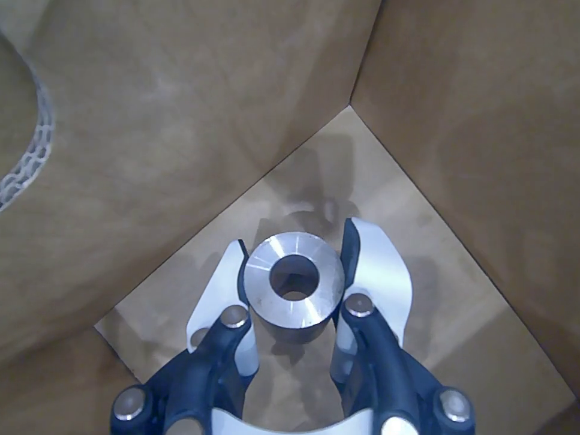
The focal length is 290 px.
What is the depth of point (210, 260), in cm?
18.7
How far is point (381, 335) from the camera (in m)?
0.080
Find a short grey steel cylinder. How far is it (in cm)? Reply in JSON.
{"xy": [294, 274], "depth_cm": 11.8}
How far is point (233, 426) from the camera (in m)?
0.063
